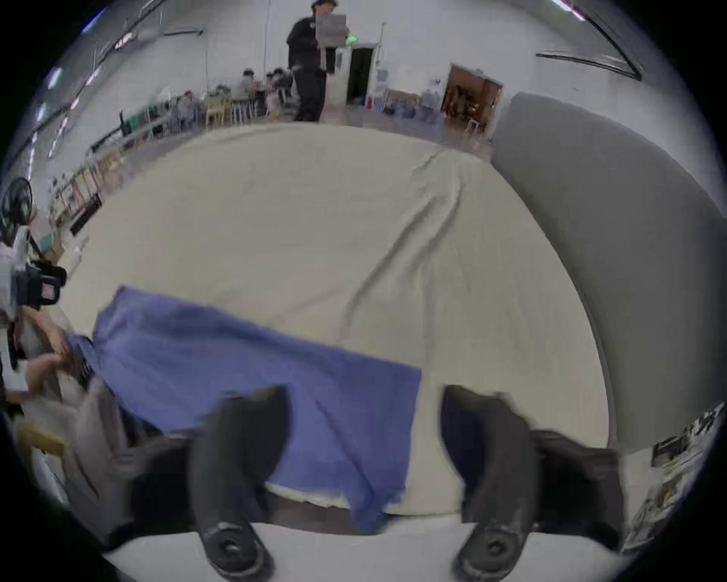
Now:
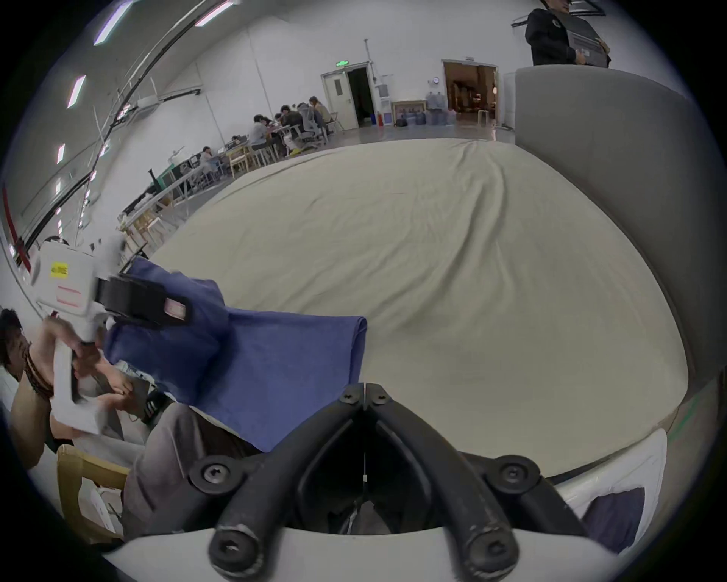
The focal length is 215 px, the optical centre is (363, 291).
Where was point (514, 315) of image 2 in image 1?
[413, 343]
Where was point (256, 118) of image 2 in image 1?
[246, 72]
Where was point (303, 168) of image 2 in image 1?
[267, 138]
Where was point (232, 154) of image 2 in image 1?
[211, 104]
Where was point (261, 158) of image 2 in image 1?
[238, 114]
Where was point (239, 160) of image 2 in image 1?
[216, 111]
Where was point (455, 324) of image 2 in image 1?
[349, 341]
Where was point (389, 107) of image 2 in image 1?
[382, 93]
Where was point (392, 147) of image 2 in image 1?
[362, 135]
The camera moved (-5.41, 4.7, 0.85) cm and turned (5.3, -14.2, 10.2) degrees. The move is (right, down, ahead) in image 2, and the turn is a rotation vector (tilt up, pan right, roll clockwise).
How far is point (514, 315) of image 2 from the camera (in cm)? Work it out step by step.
Same point in image 1: (413, 343)
Lens distortion: too large to triangulate
Depth ≈ 24.9 cm
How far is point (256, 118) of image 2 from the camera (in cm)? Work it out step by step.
Same point in image 1: (246, 72)
Lens distortion: too large to triangulate
Depth ≈ 340.9 cm
